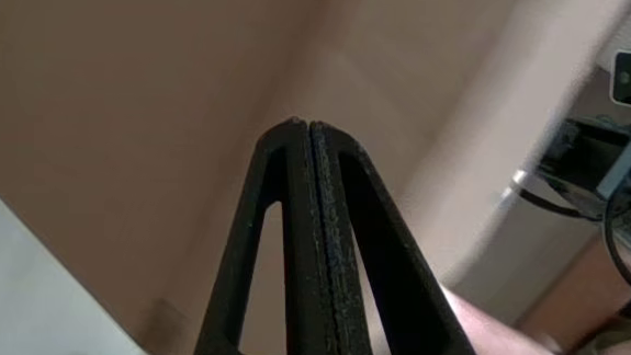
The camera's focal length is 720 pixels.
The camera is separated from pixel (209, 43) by 17.6 centimeters.
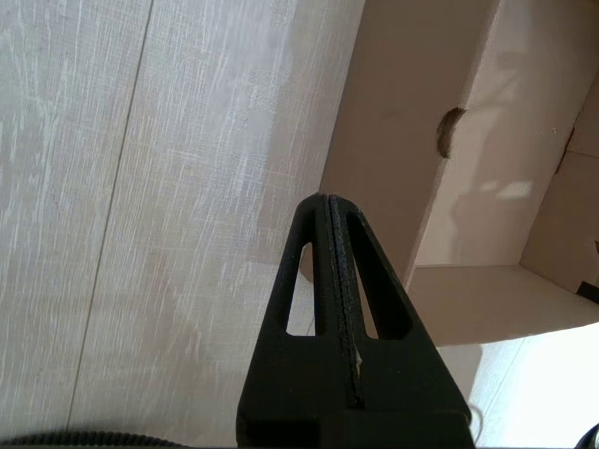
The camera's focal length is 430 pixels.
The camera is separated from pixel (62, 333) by 28.5 centimeters.
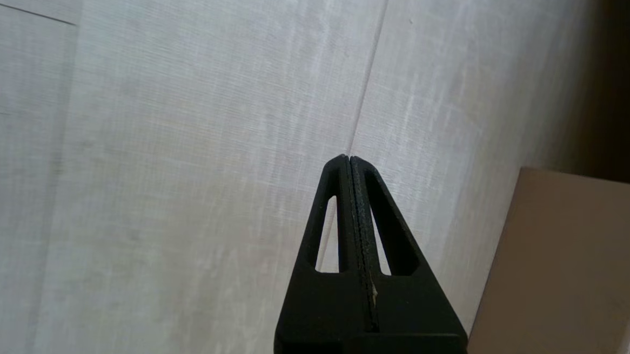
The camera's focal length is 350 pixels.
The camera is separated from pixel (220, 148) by 24.9 centimeters.
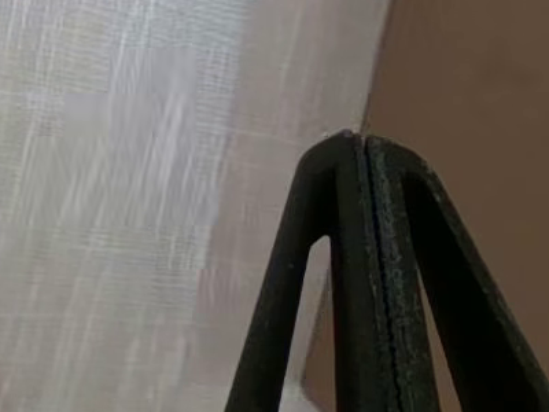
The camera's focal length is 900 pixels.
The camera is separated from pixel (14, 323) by 27.7 centimeters.
